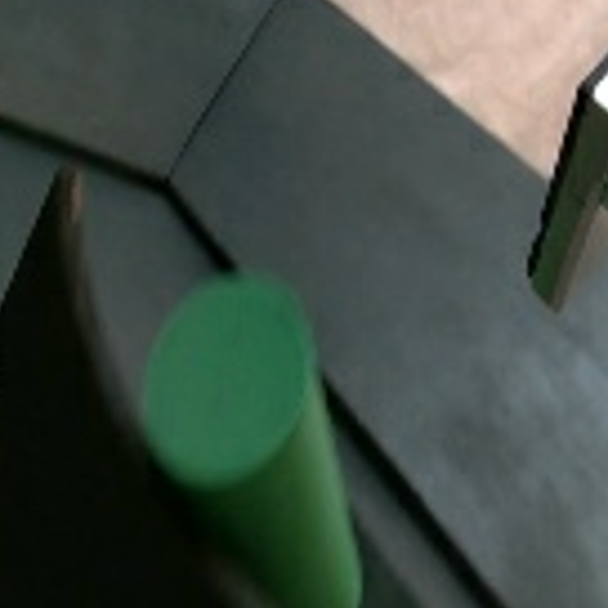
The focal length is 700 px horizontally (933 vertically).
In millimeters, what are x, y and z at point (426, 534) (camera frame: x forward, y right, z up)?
(349, 61, -84)

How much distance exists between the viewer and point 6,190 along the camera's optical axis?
336 mm

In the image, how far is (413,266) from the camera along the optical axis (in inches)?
16.61

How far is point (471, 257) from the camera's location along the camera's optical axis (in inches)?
16.69

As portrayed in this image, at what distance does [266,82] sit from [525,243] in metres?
0.211

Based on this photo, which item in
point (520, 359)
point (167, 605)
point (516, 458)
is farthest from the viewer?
point (520, 359)

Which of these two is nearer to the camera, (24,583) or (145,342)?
(24,583)

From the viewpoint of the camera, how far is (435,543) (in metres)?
0.346

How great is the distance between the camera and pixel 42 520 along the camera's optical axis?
0.155 meters

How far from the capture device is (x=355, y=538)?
0.732 ft

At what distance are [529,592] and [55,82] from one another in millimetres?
322

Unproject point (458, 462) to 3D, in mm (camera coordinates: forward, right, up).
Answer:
(355, 78, -60)

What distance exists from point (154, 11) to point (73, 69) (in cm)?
7.7

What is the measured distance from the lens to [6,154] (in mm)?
366

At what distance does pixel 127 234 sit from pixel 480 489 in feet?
0.696

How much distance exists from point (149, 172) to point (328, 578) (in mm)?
321

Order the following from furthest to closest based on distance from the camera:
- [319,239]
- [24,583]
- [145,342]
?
1. [319,239]
2. [145,342]
3. [24,583]

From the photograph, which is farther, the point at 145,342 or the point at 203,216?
the point at 203,216

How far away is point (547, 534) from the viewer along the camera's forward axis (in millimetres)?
334

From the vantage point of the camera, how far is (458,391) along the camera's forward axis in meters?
0.377

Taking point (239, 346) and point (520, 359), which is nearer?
point (239, 346)

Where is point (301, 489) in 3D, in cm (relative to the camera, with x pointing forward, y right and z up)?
(14.1, 0.0, -2.7)

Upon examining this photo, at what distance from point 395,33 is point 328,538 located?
52.1cm
